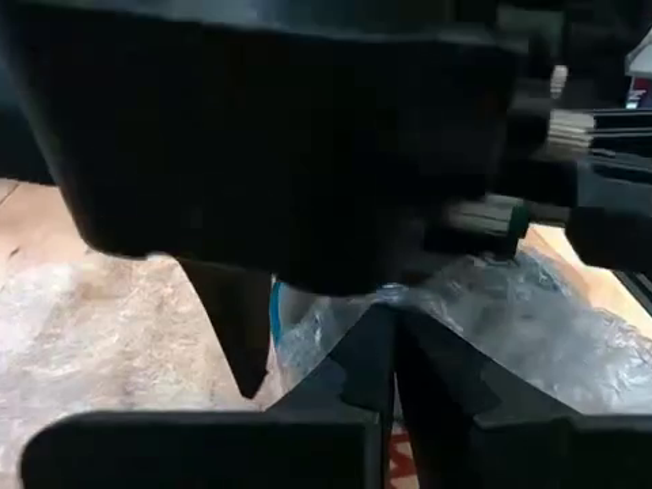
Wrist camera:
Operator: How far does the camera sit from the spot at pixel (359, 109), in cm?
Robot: 5.1 cm
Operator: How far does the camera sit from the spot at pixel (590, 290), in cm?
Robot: 26.9 cm
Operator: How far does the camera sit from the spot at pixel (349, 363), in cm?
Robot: 7.2 cm
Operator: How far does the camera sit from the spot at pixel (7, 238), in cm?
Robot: 32.7 cm
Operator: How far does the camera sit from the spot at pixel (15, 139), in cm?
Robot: 11.9 cm
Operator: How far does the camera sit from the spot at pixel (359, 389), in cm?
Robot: 6.4 cm
